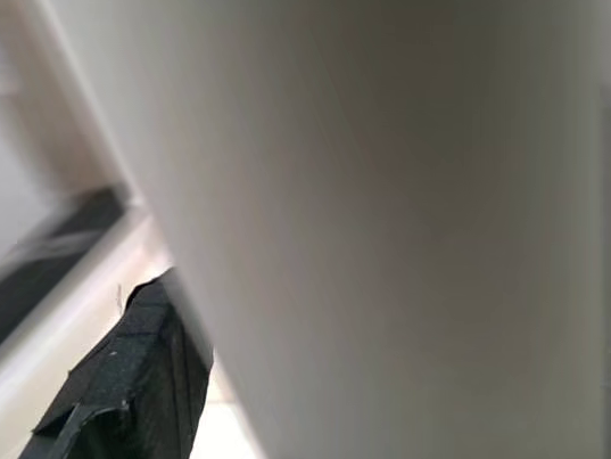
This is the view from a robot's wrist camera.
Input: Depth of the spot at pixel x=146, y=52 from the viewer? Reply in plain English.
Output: Roughly 6.1 cm from the viewpoint.
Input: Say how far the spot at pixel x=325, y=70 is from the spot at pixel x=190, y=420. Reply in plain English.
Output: Around 6.0 cm, point to point.
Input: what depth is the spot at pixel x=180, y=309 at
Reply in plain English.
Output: 7.3 cm.
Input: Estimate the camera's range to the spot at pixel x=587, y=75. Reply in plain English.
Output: Maybe 5.3 cm.
